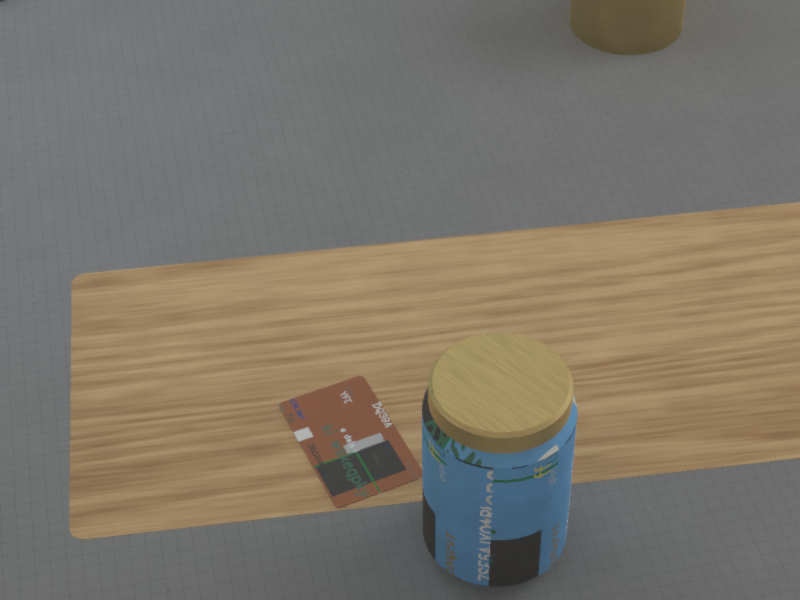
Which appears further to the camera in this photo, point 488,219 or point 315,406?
point 488,219

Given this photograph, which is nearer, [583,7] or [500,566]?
[500,566]

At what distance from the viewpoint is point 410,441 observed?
94.3 cm

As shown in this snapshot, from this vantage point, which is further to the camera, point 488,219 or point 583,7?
point 583,7

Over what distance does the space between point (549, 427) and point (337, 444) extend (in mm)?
183

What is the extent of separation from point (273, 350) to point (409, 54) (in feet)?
1.024

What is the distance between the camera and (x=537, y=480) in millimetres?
811

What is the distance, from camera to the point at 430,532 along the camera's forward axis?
86.6 cm

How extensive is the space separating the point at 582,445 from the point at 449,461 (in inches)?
6.00

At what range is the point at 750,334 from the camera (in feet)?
3.287

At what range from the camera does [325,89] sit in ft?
3.886

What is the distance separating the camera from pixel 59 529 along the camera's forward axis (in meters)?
0.901

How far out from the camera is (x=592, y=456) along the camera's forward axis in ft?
3.064

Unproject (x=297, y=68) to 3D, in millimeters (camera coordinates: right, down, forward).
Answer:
(-74, -167, 1203)

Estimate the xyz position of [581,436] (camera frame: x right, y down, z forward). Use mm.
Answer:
(103, 77, 945)

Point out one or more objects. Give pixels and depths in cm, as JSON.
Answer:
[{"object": "jar", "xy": [497, 458], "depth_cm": 79.8}]

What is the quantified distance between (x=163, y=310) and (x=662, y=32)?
1.407 ft

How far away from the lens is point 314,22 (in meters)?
1.245
